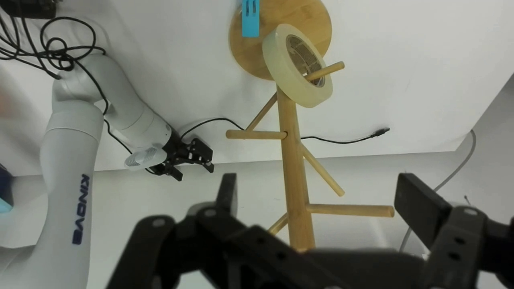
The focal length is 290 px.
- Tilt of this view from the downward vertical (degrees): 51
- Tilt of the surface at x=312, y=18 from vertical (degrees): 88
